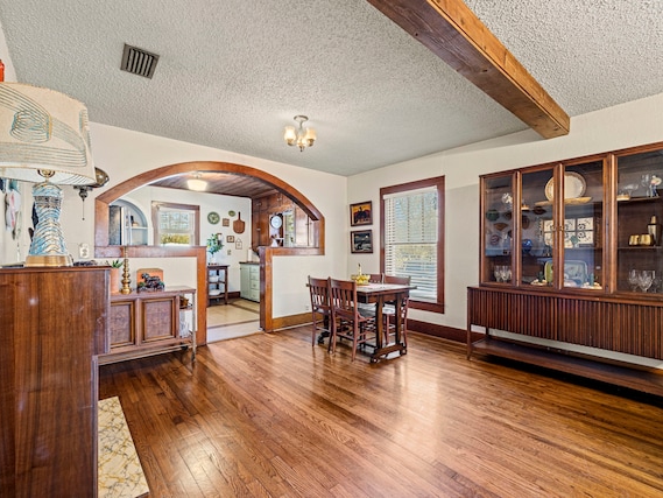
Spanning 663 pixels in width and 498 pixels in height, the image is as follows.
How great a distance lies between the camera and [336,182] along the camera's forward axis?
5744 mm

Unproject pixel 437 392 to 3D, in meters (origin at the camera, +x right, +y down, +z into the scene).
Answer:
(0.91, 1.23, 2.75)

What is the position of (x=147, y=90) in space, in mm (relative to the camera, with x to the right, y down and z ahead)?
(-1559, -1341, 2705)

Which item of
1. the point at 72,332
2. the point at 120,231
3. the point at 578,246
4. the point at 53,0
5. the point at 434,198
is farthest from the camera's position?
the point at 120,231

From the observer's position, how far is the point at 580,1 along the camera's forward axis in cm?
174

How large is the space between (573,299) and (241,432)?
300cm

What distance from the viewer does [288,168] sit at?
16.6ft

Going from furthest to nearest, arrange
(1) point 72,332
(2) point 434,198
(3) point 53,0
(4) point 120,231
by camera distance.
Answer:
(4) point 120,231, (2) point 434,198, (3) point 53,0, (1) point 72,332

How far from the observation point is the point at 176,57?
224 centimetres

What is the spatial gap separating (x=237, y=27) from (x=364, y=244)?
3995 mm

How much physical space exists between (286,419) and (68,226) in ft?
9.79

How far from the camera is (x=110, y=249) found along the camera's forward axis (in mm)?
3517

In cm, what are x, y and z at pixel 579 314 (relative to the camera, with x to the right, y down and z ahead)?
(222, 59, 290)

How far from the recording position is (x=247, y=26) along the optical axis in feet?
6.33

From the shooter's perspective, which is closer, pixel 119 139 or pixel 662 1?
pixel 662 1

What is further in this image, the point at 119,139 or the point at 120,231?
the point at 120,231

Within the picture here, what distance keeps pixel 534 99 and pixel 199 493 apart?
133 inches

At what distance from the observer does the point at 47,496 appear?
4.31ft

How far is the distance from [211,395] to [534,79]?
143 inches

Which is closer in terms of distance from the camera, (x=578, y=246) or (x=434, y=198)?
(x=578, y=246)

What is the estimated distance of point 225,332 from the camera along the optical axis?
468 cm

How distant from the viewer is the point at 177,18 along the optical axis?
1.85 metres

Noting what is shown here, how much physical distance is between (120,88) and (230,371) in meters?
2.74
